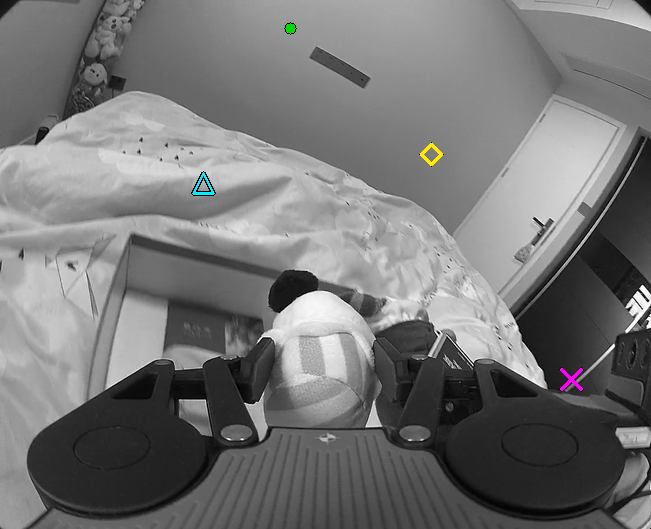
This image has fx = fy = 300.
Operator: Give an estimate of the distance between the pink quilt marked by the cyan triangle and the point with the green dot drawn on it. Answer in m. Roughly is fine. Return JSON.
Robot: {"estimate_m": 1.7}
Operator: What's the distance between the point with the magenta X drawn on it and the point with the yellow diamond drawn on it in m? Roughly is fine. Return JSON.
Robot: {"estimate_m": 2.0}
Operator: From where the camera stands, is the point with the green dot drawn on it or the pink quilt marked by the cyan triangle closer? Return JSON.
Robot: {"estimate": "pink quilt marked by the cyan triangle"}
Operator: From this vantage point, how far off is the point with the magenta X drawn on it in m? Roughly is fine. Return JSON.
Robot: {"estimate_m": 1.4}
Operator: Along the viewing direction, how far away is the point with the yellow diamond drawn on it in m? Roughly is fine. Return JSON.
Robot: {"estimate_m": 2.2}
